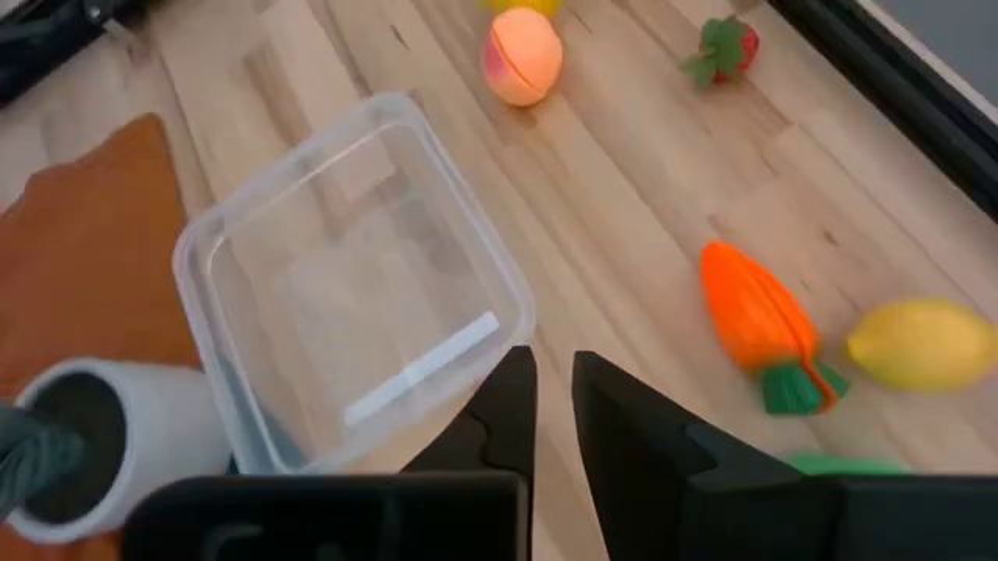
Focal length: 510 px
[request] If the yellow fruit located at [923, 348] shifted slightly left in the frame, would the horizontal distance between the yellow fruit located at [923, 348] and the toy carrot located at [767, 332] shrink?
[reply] yes
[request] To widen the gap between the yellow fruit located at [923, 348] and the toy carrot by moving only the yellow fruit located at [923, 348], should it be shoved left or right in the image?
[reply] right
